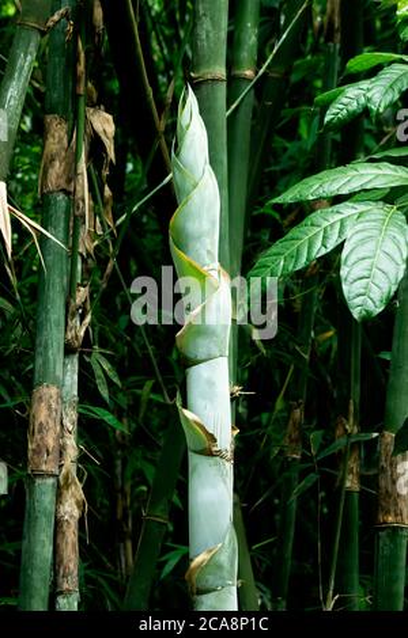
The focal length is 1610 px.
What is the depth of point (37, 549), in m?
2.82
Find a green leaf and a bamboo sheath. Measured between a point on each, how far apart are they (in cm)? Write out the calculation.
Green leaf: at (310, 239), depth ≈ 263.6 cm
Bamboo sheath: at (203, 365), depth ≈ 252.5 cm
Offset in the image plane ≈ 27.0 cm
Depth offset = 263.6 - 252.5 = 11.1 cm
Distance = sqrt(offset in the image plane^2 + depth offset^2) = sqrt(27.0^2 + 11.1^2) = 29.2 cm
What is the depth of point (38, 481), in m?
2.85
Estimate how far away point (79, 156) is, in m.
3.02
